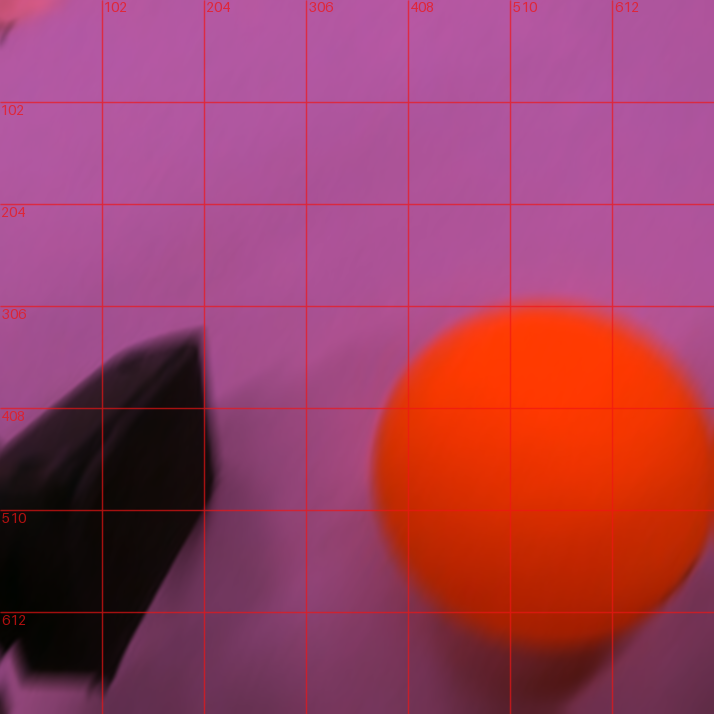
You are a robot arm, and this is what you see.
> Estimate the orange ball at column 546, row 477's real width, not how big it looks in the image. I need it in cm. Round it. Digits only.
4
